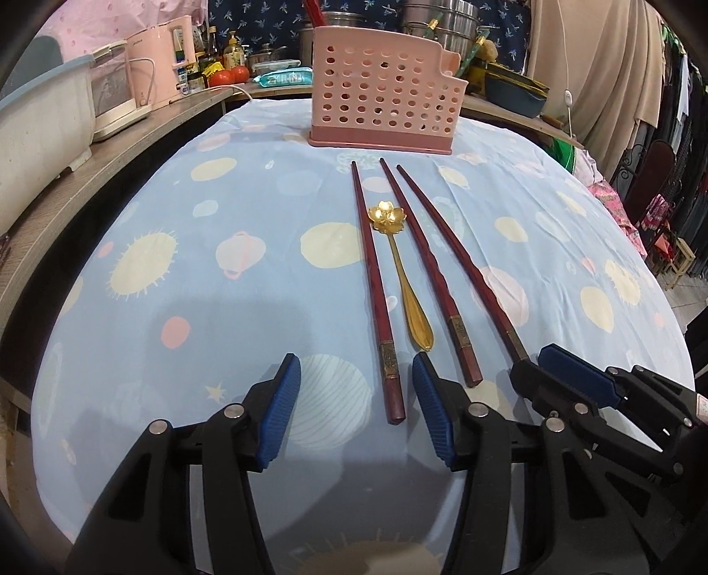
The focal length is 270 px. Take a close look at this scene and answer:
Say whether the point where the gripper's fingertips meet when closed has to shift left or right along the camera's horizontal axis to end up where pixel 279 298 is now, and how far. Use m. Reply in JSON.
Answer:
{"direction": "left", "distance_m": 0.042}

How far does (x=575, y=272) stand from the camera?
0.602 feet

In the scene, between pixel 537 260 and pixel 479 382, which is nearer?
pixel 479 382

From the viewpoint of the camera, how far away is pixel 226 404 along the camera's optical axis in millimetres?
107

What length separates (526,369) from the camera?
0.11m

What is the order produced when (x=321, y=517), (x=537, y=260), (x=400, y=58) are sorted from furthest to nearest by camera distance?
(x=400, y=58) → (x=537, y=260) → (x=321, y=517)

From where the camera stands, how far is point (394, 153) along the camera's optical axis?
0.28 m

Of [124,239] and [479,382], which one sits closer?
[479,382]

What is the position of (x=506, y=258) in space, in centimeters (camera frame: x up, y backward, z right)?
(2.2, -18.4, 11.6)

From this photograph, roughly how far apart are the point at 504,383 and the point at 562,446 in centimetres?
7.4

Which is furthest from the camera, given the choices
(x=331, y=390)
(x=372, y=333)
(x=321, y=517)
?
(x=372, y=333)

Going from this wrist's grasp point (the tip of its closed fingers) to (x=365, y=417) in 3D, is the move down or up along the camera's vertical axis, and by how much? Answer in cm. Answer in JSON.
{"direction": "down", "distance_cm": 2.3}

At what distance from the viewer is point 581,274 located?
0.600 feet

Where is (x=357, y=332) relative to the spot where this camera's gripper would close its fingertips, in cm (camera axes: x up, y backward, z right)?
(1.1, -0.7, 0.2)

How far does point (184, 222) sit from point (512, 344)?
0.814 feet

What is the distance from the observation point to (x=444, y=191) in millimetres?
236

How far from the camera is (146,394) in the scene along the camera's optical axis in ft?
0.33

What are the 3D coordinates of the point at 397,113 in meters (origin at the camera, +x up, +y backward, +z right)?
(0.199, -0.265, 0.049)

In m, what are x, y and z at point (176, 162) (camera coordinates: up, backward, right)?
(0.156, -0.261, -0.223)

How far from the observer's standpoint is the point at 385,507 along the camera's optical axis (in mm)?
83

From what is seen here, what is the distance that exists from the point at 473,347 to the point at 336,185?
0.17 meters

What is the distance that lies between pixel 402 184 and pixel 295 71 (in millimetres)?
601

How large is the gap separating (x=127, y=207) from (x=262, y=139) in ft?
0.60

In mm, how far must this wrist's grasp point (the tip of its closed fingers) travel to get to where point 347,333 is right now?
14

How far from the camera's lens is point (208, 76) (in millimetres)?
583

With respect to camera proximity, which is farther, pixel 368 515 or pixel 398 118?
pixel 398 118

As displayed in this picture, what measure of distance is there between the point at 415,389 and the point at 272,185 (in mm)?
202
